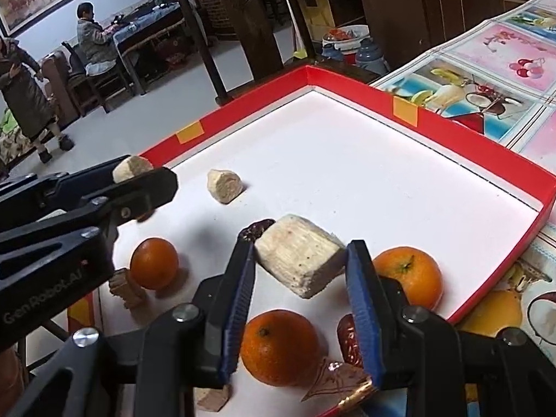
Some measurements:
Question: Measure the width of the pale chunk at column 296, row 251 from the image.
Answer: Around 2.9 centimeters across.

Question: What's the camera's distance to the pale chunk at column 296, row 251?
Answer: Estimated at 11.2 centimeters.

